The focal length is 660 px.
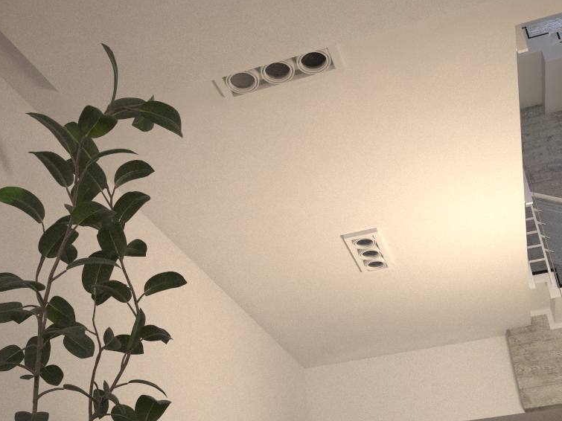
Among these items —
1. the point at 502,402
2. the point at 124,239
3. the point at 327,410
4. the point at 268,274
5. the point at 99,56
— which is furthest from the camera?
the point at 327,410

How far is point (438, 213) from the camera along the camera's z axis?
4.67 metres

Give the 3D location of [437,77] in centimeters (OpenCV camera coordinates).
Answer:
(83, -71, 352)

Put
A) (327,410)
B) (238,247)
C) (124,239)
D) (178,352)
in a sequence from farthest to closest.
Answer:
(327,410)
(238,247)
(178,352)
(124,239)

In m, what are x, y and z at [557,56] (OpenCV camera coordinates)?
(2.94, -1.64, 7.00)

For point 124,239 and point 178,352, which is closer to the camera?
point 124,239

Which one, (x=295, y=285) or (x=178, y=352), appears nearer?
(x=178, y=352)

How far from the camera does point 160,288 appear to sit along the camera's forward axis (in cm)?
287

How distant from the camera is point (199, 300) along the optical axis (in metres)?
5.07

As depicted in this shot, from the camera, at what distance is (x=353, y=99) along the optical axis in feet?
11.9

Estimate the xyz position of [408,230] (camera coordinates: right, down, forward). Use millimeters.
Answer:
(945, 146, 4860)

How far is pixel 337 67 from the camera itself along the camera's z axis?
133 inches

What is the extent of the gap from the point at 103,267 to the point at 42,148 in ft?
3.51

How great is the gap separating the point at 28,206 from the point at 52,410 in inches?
41.3

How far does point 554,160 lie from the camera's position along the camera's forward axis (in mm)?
7426

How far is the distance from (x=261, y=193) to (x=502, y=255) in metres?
2.18

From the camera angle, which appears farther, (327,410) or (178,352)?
(327,410)

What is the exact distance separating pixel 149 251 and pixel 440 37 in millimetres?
2351

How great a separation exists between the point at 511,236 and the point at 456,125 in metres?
1.53

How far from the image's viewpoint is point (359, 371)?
23.4 ft

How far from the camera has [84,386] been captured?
3443mm

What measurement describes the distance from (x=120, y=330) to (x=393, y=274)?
2450mm

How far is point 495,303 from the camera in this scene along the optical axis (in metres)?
6.09
